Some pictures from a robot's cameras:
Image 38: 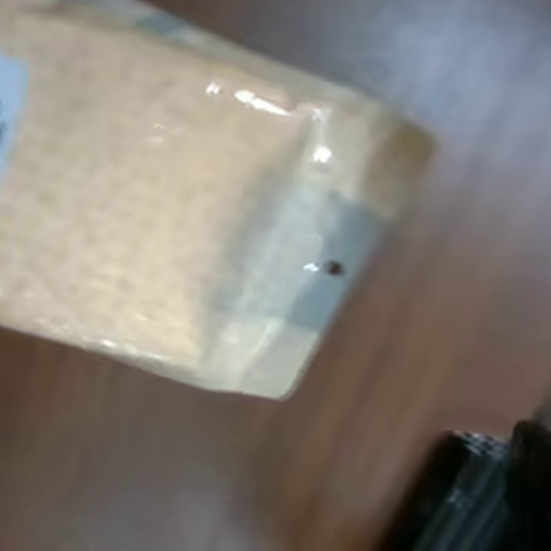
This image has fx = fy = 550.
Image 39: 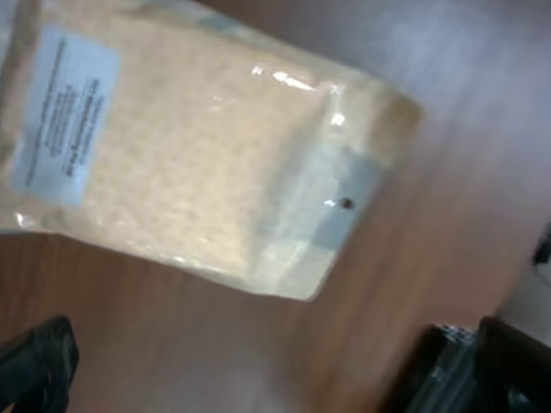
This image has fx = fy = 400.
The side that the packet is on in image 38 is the left.
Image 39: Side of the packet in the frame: left.
